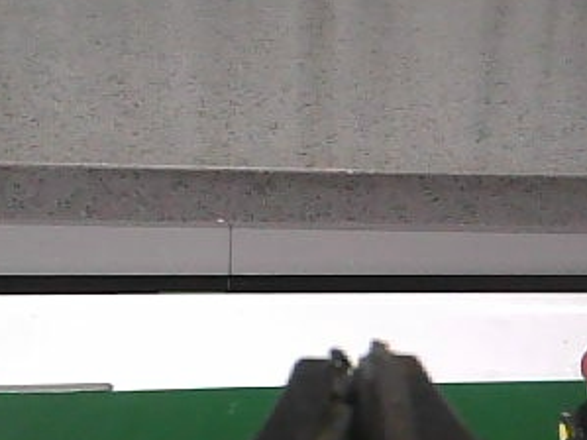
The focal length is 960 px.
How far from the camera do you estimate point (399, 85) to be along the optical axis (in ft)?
2.37

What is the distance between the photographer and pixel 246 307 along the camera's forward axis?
63.2 cm

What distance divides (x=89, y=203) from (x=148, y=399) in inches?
7.39

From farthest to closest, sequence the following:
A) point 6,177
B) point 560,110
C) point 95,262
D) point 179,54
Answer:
point 179,54, point 560,110, point 95,262, point 6,177

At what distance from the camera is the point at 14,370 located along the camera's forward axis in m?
0.57

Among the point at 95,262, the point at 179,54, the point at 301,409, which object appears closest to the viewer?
the point at 301,409

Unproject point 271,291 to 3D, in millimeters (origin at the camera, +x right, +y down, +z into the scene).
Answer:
(-14, 48, 653)

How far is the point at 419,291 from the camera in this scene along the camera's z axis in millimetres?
667

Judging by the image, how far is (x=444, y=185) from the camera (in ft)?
1.99

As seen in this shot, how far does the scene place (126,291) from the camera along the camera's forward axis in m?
0.65

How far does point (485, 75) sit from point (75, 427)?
44.6cm

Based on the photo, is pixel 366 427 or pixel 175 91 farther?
pixel 175 91

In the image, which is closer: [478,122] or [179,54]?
[478,122]

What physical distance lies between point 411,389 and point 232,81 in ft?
2.04

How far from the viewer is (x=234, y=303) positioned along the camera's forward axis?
0.64 meters

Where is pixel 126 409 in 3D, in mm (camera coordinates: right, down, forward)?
(-75, 86, 447)

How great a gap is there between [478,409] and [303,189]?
204 mm

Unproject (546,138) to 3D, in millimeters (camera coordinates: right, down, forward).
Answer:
(174, -56, 650)

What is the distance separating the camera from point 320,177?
0.60m

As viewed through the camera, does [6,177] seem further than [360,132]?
No

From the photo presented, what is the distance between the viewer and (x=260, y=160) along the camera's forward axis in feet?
1.98

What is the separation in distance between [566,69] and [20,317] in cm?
45.6

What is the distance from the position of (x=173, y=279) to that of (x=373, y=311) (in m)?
0.14
